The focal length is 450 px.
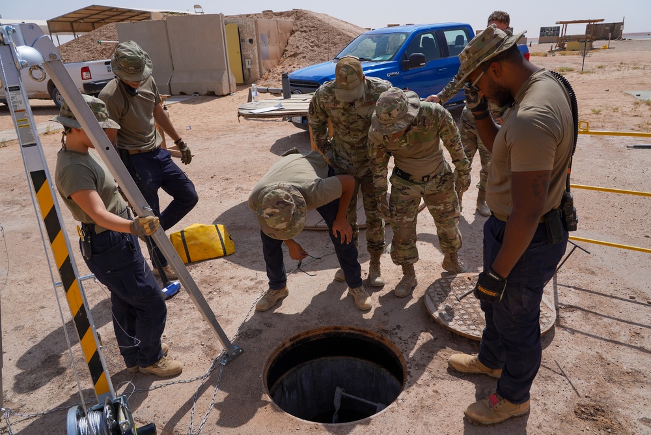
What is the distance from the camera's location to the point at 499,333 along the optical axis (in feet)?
8.23

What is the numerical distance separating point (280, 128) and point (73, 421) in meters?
8.85

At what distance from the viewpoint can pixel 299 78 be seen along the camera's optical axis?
8.54 meters

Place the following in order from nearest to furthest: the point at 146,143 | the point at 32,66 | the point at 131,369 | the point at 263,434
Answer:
the point at 32,66 < the point at 263,434 < the point at 131,369 < the point at 146,143

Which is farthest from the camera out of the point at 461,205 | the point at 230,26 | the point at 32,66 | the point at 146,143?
the point at 230,26

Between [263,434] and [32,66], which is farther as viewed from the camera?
[263,434]

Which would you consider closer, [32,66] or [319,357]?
[32,66]

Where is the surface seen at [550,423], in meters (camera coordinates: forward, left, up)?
(2.61, -1.30, -1.19)

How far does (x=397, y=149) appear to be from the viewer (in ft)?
11.5

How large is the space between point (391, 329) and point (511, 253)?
5.28ft

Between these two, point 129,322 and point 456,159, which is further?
point 456,159

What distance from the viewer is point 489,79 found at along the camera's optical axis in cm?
219

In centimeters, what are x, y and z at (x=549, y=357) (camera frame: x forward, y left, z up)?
(311, -155, -97)

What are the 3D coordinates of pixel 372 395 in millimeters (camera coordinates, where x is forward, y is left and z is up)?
(3955, -409, -1560)

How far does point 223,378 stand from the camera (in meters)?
3.15

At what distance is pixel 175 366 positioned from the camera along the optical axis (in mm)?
3203

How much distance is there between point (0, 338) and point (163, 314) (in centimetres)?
96

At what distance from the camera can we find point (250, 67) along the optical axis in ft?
54.9

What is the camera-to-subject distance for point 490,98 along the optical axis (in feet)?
7.45

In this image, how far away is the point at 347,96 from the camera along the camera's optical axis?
3719 millimetres

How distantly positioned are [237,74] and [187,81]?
7.53 feet

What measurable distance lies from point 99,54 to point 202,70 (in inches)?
386

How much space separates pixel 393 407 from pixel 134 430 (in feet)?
4.97
